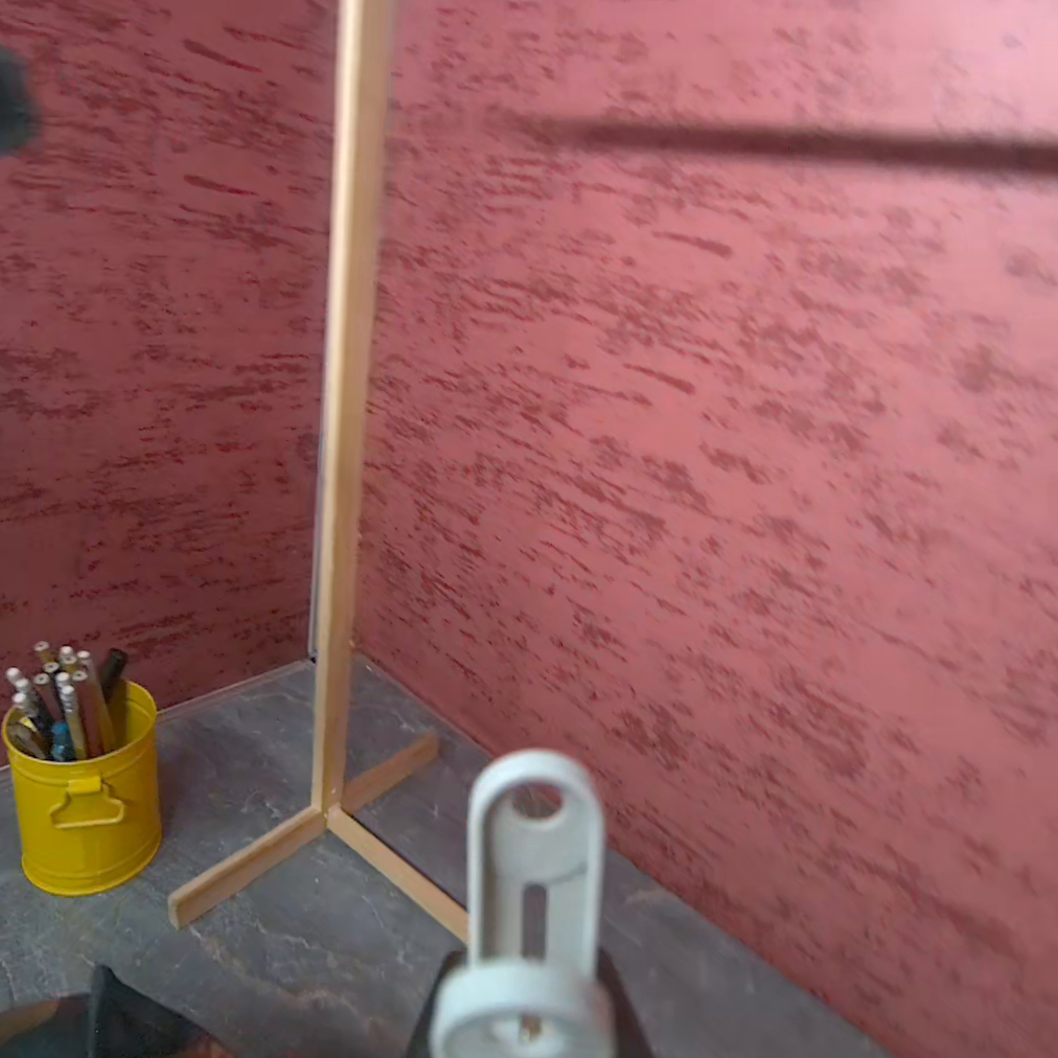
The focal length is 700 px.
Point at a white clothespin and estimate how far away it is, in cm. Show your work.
Pixel: (511, 1054)
Edge pixels: (439, 991), (603, 991)
Span in pixels = 603 - 439 = 164 px
Real span: about 1.4 cm
Depth = focal length * real span / span in pixels = 700 * 1.4 / 164 = 6.0 cm
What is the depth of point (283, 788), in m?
0.631
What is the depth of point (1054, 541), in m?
0.393
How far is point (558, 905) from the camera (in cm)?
6.8
